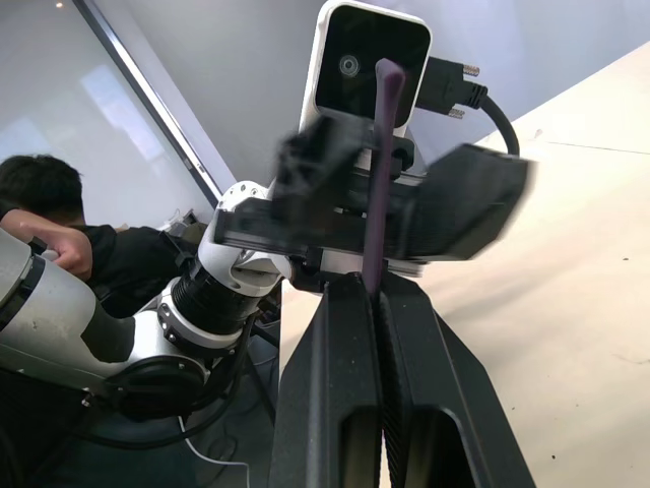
What's the distance from my viewpoint to the spot at x=596, y=387 (millimeters)? Leave out the unit.
Answer:
200
How distant is the spot at x=31, y=312 from the spot at x=294, y=240 (millimeters)? Leave out the unit.
Answer:
183
The spot at x=149, y=319 is how far from the camera (millimeters)? Leave out the unit.
Answer:
300
Which one is closer to the lens, the spot at x=91, y=406 or the spot at x=294, y=240, in this image?
Answer:
spot at x=294, y=240
Which is further off, the spot at x=454, y=235 or the spot at x=31, y=312?
Answer:
spot at x=31, y=312
Say the depth of the spot at x=575, y=349. [millimeters] Leave out the unit.
Answer:
226
